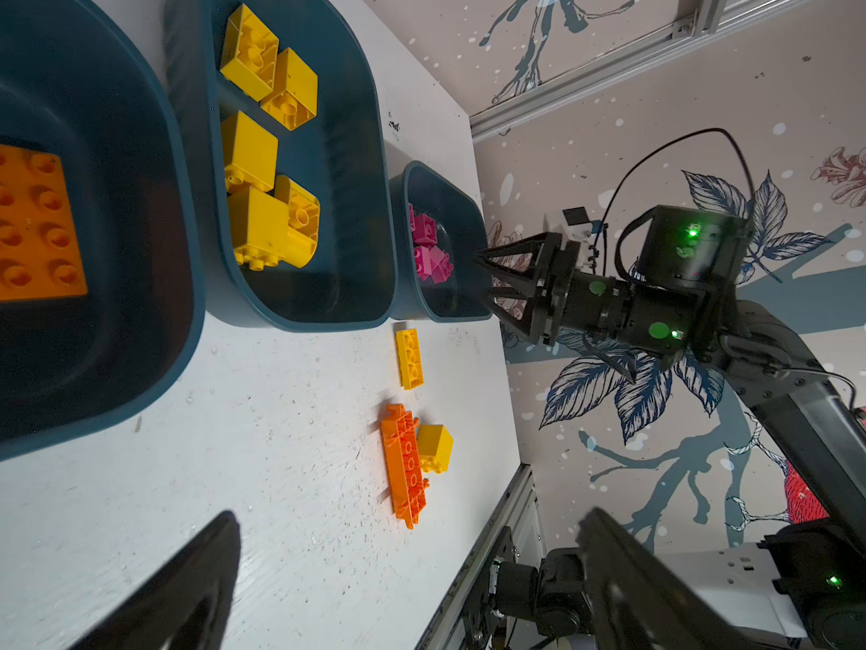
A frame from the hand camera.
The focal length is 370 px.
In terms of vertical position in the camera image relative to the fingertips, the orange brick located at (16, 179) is further up.
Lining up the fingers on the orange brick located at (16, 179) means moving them 17 cm left and 7 cm up.
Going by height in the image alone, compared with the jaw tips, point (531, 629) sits lower.
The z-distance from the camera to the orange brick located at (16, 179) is 16 cm.
